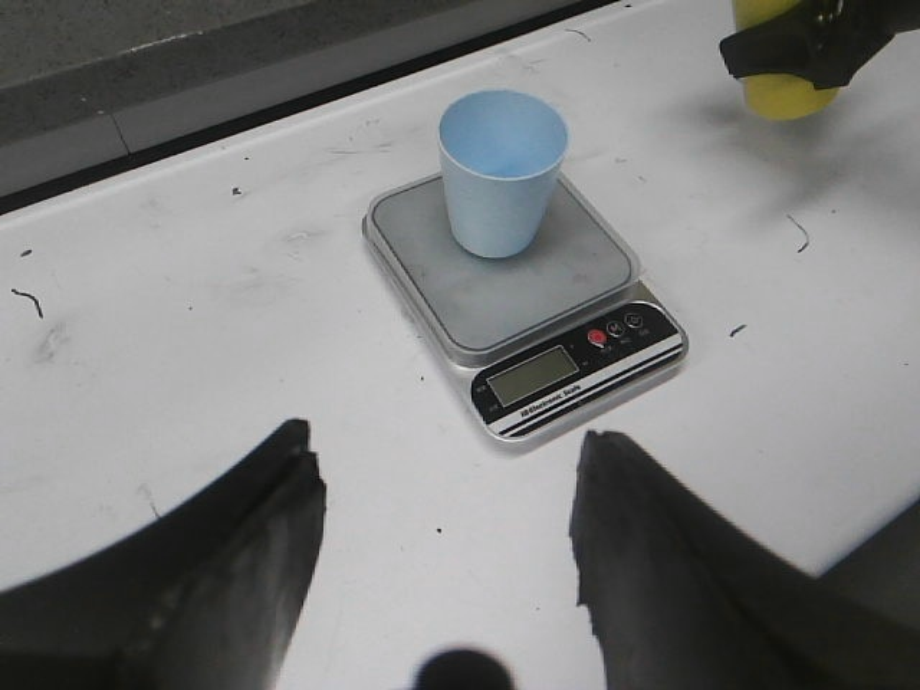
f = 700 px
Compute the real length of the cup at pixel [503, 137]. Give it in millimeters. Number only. 99
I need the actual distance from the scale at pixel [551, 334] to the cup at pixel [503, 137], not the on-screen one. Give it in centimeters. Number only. 12
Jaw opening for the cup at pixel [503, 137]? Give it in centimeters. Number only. 6
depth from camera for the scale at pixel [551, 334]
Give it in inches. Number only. 17
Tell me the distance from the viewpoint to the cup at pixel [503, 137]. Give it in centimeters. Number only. 43
